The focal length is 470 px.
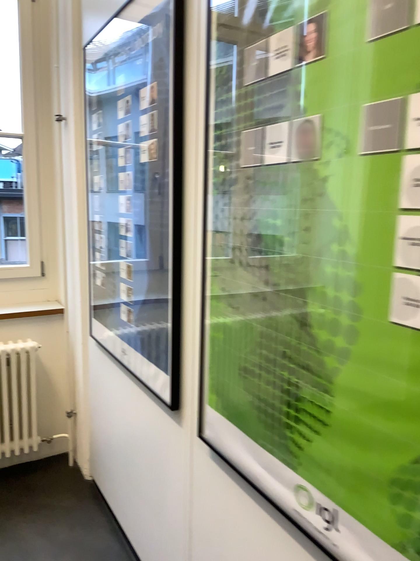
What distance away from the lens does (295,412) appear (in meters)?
0.91

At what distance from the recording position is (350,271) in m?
0.77

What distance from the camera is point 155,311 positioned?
150 cm

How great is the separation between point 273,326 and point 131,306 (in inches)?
32.7

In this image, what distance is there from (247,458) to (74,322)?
150 cm

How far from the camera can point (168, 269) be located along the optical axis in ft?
4.63

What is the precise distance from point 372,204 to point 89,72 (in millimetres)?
1581

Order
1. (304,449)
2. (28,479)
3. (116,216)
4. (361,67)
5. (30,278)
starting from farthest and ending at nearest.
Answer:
(30,278)
(28,479)
(116,216)
(304,449)
(361,67)

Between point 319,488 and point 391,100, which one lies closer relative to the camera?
point 391,100

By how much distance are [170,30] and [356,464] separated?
1.21 m

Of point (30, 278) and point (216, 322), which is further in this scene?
point (30, 278)

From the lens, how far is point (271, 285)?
3.16ft

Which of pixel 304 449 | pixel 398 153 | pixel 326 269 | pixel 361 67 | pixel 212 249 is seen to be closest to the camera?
pixel 398 153

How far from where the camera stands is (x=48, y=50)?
254cm

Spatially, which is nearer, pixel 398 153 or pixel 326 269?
pixel 398 153

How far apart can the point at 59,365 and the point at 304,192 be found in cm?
217

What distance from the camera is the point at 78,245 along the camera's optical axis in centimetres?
214

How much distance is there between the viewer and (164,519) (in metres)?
1.63

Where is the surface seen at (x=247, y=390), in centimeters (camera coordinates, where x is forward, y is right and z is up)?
(106, 9, -26)

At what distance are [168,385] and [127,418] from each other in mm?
507

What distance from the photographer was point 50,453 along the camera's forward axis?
267 cm

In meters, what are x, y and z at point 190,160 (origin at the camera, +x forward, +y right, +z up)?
(1.27, -0.05, 0.31)

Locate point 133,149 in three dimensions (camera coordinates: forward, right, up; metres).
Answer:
(1.60, -0.26, 0.43)
